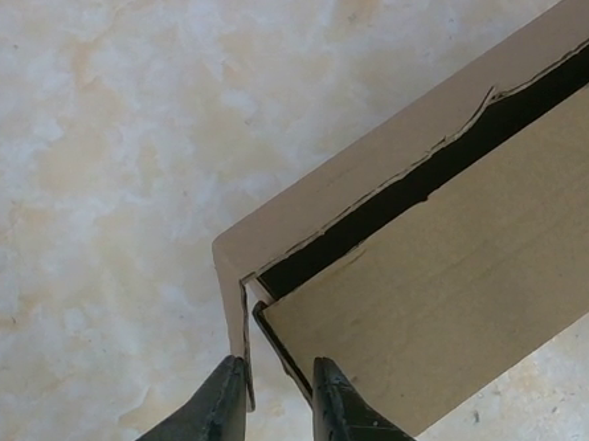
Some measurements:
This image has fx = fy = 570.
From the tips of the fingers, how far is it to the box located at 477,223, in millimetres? 77 mm
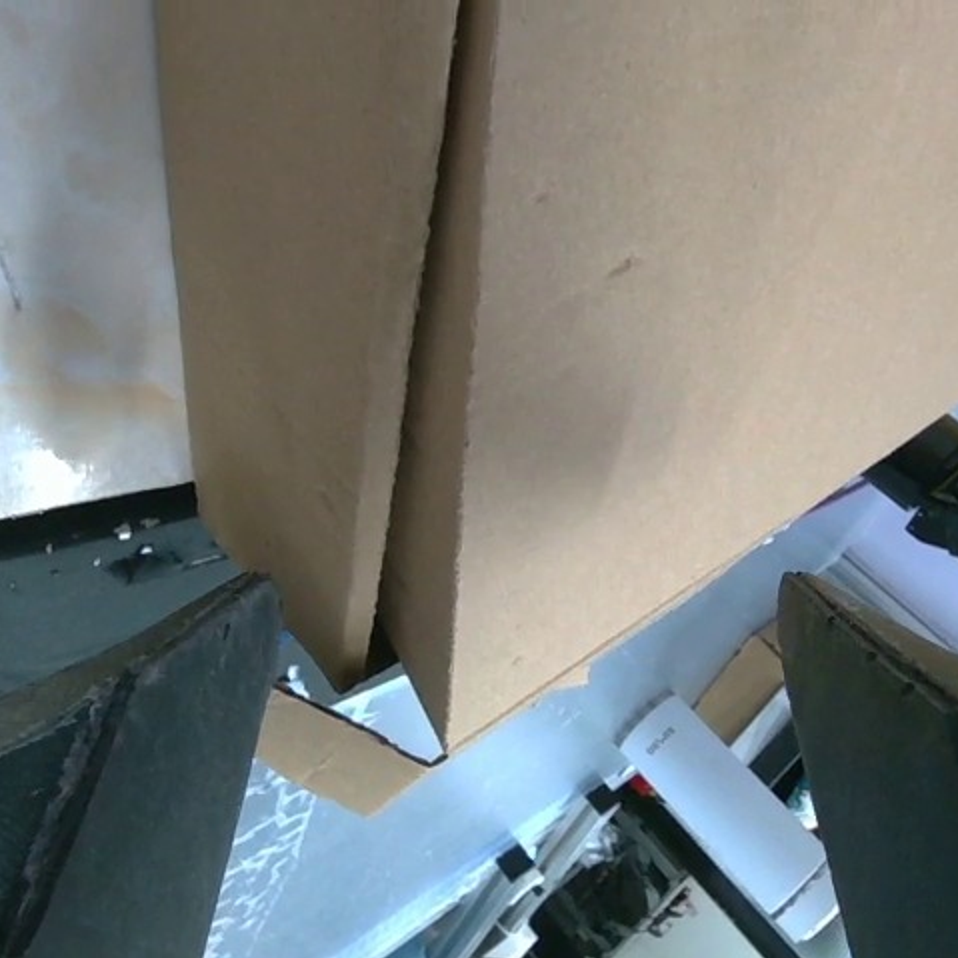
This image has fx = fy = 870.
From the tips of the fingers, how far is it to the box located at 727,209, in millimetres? 70 mm
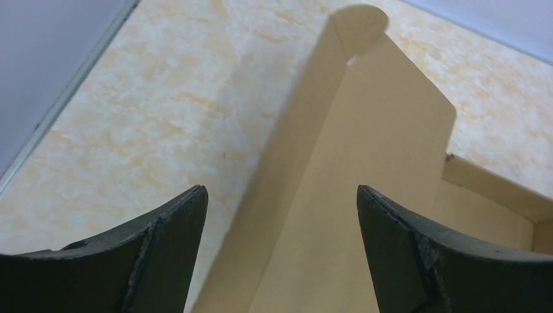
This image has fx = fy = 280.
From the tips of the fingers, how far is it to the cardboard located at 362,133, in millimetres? 148 mm
